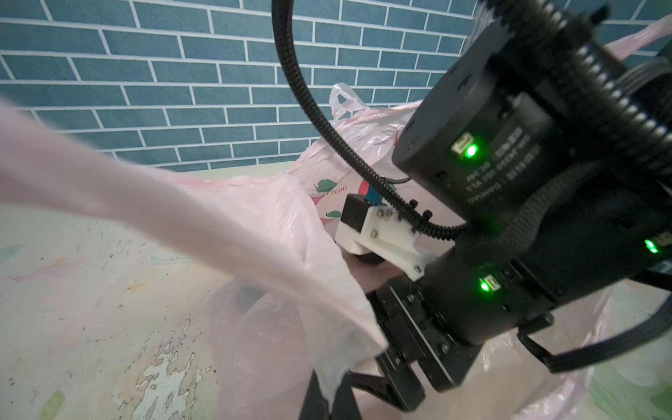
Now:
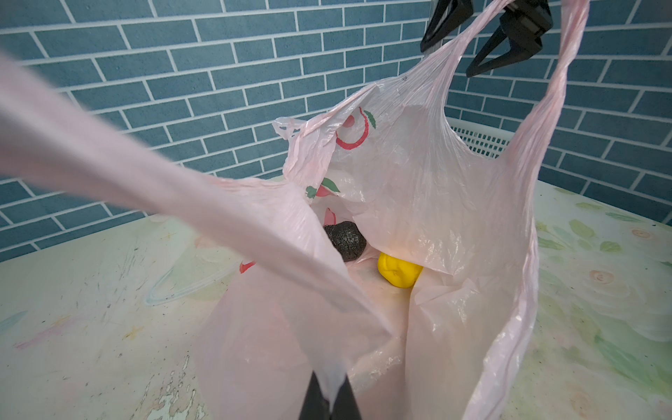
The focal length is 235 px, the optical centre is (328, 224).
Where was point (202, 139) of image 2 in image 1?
[225, 107]
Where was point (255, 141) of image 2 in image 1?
[277, 121]
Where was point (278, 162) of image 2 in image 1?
[296, 146]
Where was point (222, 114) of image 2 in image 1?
[249, 87]
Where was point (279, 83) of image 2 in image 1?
[312, 68]
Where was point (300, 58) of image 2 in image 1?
[337, 47]
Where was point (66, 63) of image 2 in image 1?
[103, 0]
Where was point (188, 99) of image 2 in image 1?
[218, 64]
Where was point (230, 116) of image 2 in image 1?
[257, 91]
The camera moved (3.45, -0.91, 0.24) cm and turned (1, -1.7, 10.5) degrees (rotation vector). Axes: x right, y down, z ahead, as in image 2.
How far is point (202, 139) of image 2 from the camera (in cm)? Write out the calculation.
Match in image 1: (225, 107)
Lens distortion: small, but non-square pixels can throw off triangulation
Depth by eye: about 58.1 cm
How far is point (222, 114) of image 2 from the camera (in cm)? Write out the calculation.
Match in image 1: (249, 87)
Lens distortion: small, but non-square pixels can throw off triangulation
Depth by eye: about 57.6 cm
